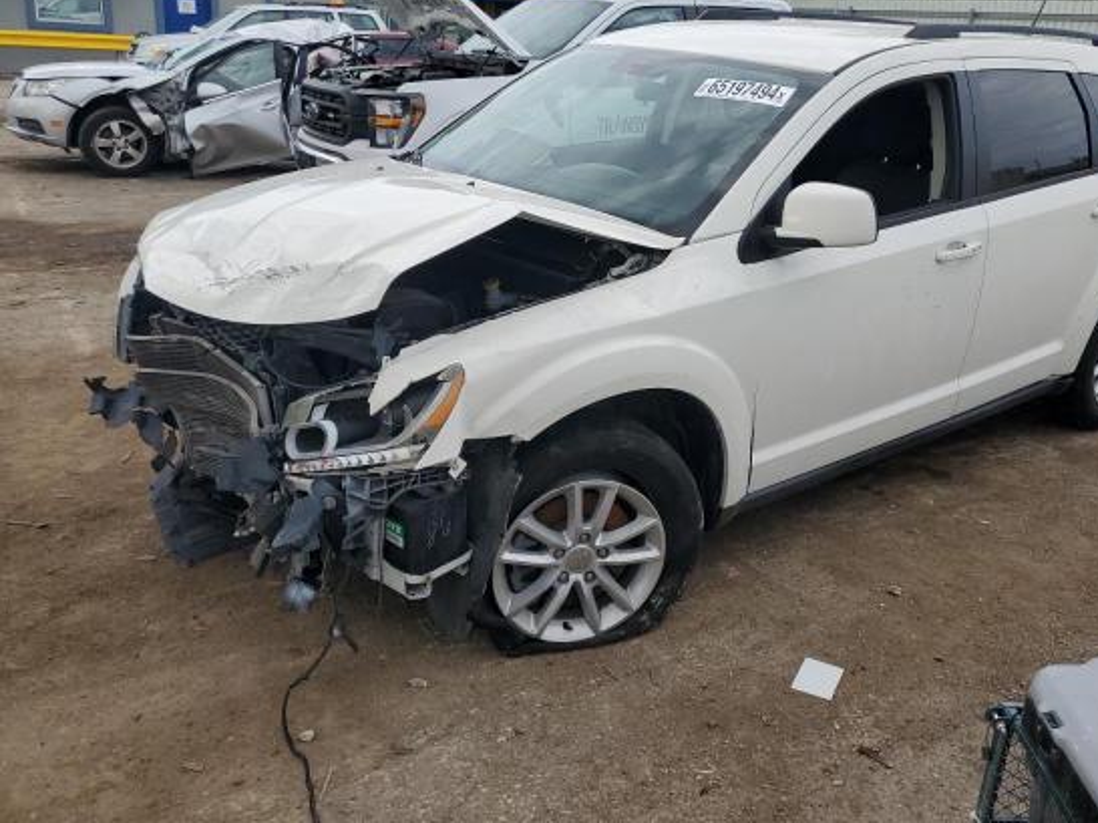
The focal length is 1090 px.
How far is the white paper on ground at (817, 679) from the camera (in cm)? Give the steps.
Opposite edges: (796, 672), (838, 685)
Real span ~ 13.7 cm
Span in pixels = sqrt((838 - 796)**2 + (685 - 672)**2) = 44 px
Depth = focal length * real span / span in pixels = 1090 * 13.7 / 44 = 339.4 cm
